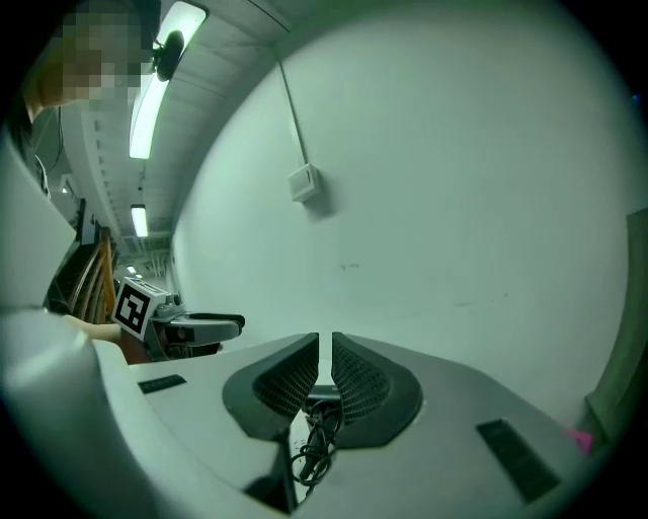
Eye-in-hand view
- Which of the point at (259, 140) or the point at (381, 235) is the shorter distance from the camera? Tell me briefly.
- The point at (381, 235).
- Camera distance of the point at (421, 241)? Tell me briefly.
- Roughly 30.8 centimetres.
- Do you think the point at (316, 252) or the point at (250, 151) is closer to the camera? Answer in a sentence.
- The point at (316, 252) is the nearer one.
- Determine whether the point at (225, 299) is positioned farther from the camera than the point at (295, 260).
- yep
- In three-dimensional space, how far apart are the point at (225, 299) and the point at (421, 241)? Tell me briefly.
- approx 107.6 centimetres
